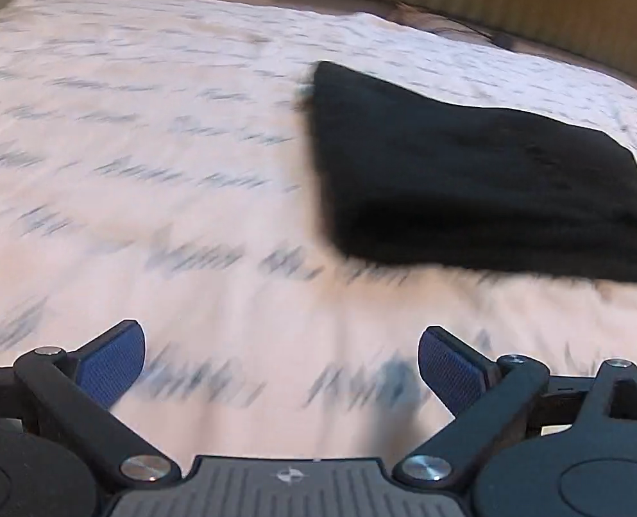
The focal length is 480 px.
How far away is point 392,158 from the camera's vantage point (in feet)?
0.866

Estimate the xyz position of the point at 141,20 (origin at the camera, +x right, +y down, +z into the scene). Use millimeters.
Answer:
(-218, -294, 514)

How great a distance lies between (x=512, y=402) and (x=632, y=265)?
0.756ft

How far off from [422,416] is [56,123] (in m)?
0.278

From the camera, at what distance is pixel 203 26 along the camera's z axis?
527mm

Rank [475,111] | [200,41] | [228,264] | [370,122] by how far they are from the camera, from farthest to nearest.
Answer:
[200,41]
[475,111]
[370,122]
[228,264]

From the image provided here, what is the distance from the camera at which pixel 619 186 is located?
30.6 centimetres

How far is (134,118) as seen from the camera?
11.73 inches

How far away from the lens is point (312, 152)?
30.2 centimetres

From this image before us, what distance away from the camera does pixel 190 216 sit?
0.224m

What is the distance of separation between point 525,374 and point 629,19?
6.909 feet

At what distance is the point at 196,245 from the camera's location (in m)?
0.208

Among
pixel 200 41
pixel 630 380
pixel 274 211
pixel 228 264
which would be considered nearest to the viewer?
pixel 630 380

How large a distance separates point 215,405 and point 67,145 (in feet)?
0.647

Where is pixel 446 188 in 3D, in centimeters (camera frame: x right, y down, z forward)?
(6.6, -3.5, 23.9)

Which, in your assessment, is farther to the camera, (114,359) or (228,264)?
(228,264)

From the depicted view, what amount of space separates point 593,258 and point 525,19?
5.357ft

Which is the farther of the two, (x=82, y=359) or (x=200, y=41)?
(x=200, y=41)

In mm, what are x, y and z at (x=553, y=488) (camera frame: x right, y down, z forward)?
(34, 33, 57)

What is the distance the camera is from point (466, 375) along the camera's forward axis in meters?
0.117

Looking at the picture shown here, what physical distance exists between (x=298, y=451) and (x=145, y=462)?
0.078m

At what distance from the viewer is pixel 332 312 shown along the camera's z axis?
0.625 feet

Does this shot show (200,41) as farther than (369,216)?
Yes
